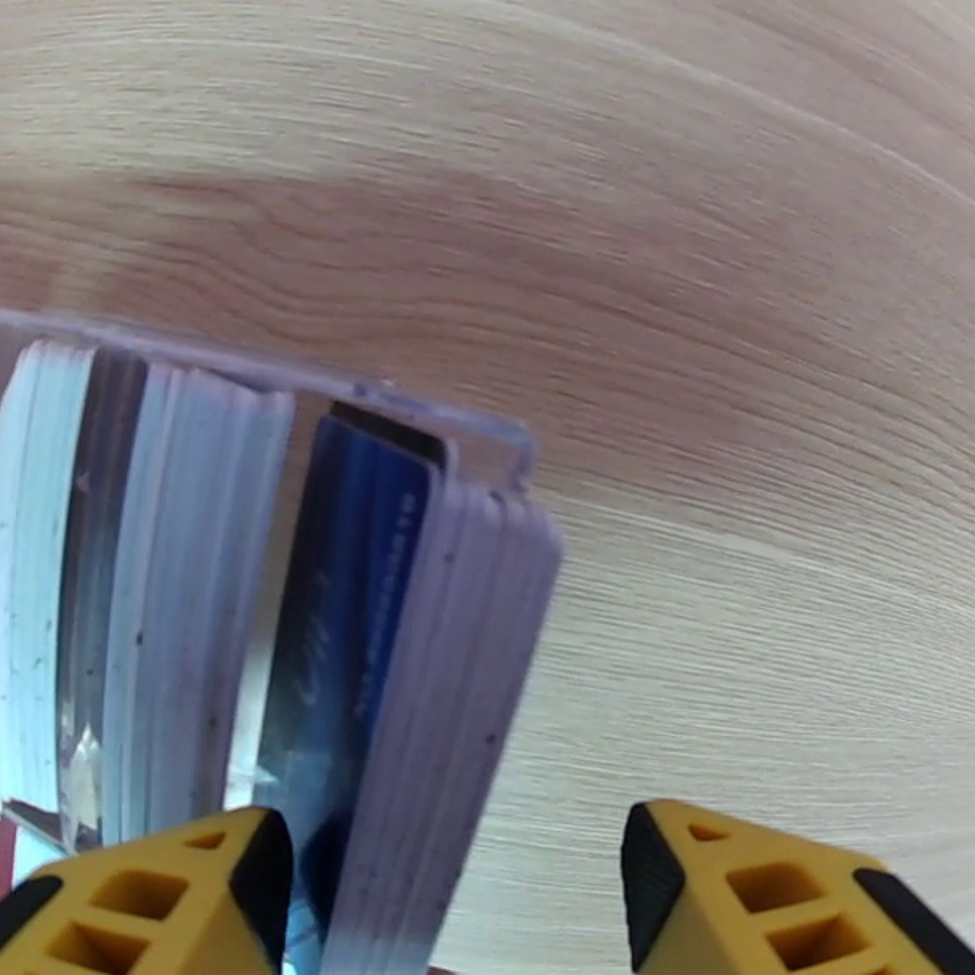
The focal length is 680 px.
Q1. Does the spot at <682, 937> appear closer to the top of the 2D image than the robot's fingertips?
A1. no

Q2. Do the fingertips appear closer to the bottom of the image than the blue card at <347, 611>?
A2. yes

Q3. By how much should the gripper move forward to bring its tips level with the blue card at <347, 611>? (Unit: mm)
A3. 13

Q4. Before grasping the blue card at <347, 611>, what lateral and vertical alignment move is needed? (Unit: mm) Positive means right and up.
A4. (-15, 33)

